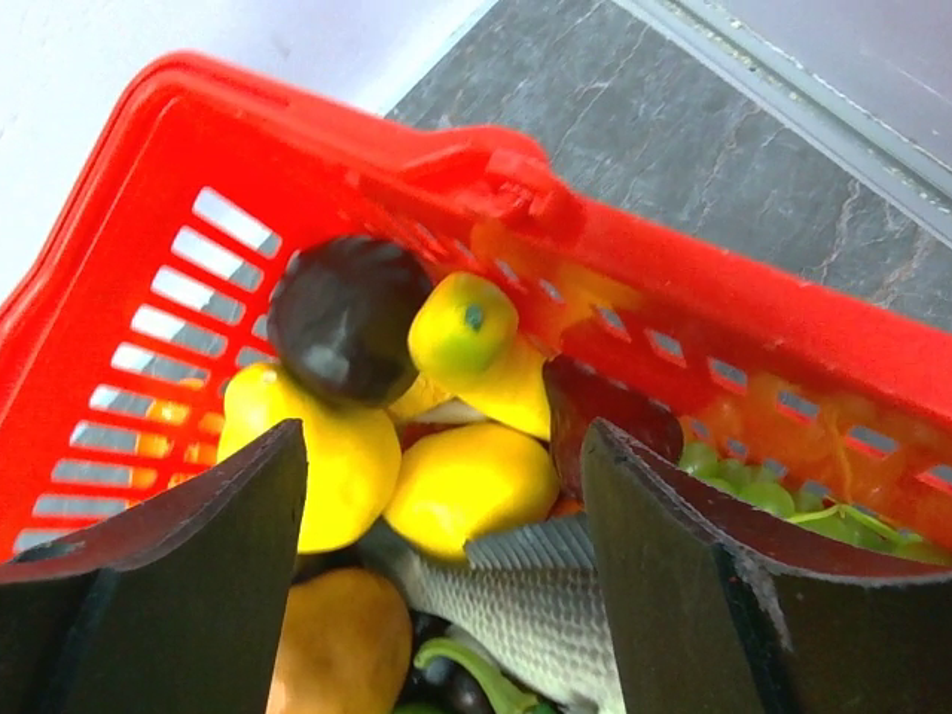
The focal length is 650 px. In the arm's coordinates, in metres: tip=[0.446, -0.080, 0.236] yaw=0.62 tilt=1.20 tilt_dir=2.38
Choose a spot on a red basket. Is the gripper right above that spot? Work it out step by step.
Red basket: at (897, 415)
Spot straight below the gripper: (630, 490)
Error right in the picture ≈ 0.089 m
Error up in the picture ≈ -0.003 m
Picture right, in the arm's axes = (cos(yaw), sin(yaw)) = (cos(0.62), sin(0.62)) = (0.814, 0.581)
Picture up, in the arm's axes = (-sin(yaw), cos(yaw)) = (-0.581, 0.814)
Move = error right · picture right + error up · picture up = 0.089 · (0.814, 0.581) + (-0.003) · (-0.581, 0.814) = (0.074, 0.049) m
Target = tip + move = (0.446, -0.080) + (0.074, 0.049) = (0.520, -0.031) m
Length of the move = √(0.074² + 0.049²) = 0.089 m
Lined up (within 0.02 m)? 0.089 ≥ 0.02, so no
